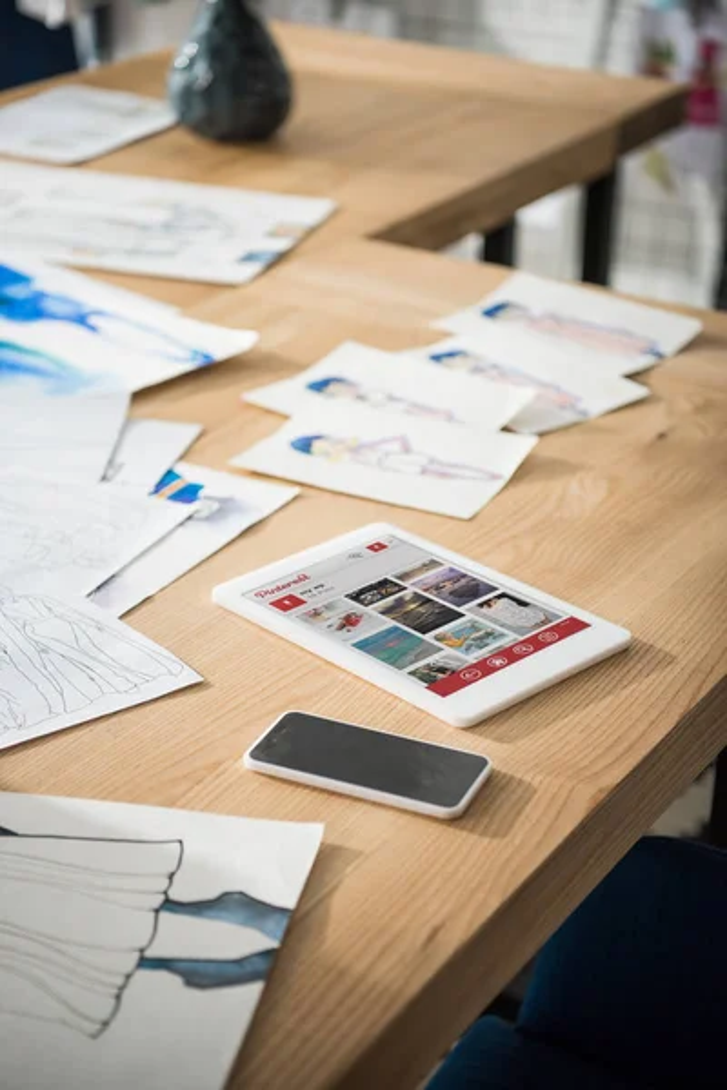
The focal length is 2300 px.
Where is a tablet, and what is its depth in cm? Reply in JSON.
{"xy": [424, 622], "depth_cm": 126.1}
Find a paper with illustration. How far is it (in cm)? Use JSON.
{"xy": [389, 456], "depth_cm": 146.4}
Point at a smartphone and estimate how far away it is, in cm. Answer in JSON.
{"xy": [369, 763], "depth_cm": 115.6}
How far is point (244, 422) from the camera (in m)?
1.515
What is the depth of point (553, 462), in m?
1.465
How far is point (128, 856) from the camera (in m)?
1.105
